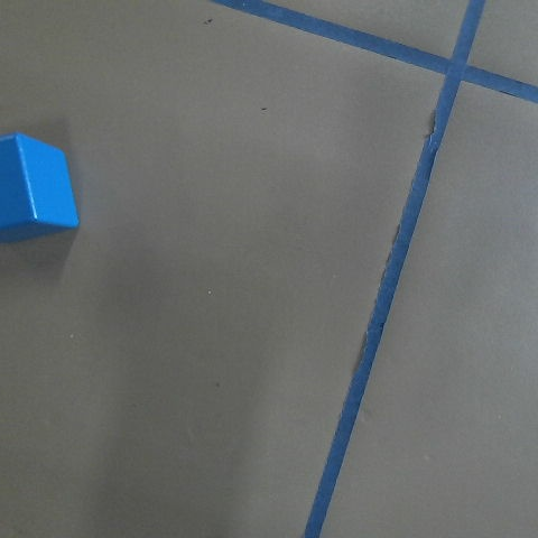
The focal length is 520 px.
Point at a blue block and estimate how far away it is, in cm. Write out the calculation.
Location: (21, 186)
Edges: (30, 137), (30, 237)
Apparent span = 237 − 137 = 100 px
True span ≈ 5.8 cm
Depth = focal length × true span / apparent span = 520 × 5.8 / 100 = 30.2 cm
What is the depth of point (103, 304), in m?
0.33
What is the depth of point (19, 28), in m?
0.32
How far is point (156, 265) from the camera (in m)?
0.33
